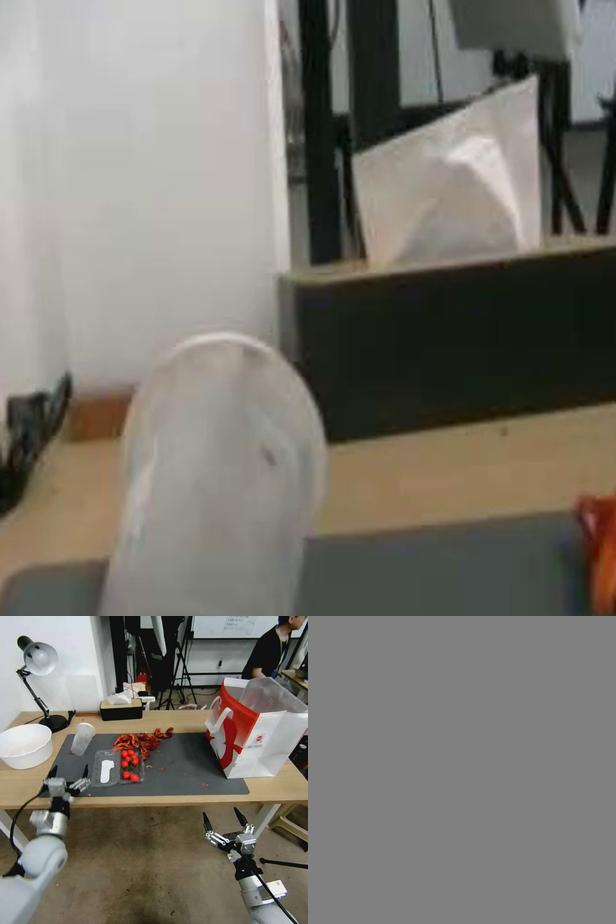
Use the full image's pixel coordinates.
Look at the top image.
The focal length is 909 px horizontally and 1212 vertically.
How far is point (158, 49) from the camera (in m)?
0.588
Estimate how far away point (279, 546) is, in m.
0.329
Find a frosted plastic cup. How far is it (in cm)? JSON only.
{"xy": [201, 566], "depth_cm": 29.1}
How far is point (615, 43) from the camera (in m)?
2.366
